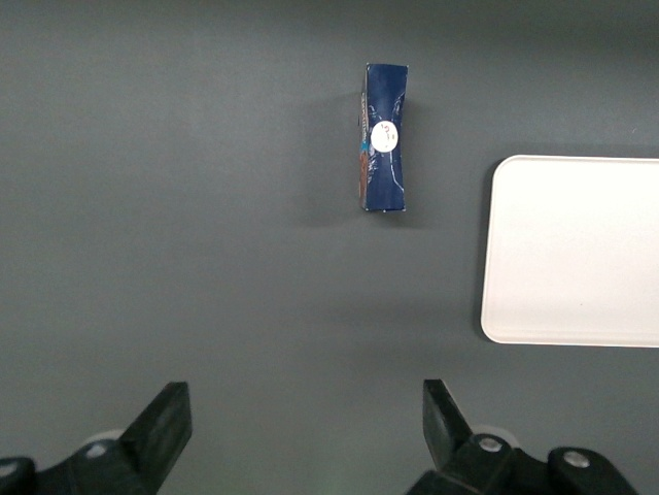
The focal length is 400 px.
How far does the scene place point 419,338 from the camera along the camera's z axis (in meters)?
0.539

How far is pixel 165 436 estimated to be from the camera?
12.8 cm

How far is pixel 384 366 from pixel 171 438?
44.3 cm

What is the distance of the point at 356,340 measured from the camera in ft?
1.773

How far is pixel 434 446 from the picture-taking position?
129 mm

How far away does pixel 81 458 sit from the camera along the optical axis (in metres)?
0.102

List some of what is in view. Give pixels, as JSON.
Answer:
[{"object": "cookie box", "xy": [383, 139]}]

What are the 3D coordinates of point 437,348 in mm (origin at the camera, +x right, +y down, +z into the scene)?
(142, 129, 541)

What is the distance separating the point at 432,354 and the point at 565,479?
0.471 meters

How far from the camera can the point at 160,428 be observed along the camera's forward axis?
12.5 centimetres

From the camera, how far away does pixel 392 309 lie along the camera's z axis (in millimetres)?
532

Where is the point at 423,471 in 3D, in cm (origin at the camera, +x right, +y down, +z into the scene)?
(13.3, 31.8, 57.7)

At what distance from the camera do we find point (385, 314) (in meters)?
0.534

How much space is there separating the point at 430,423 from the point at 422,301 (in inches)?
16.05
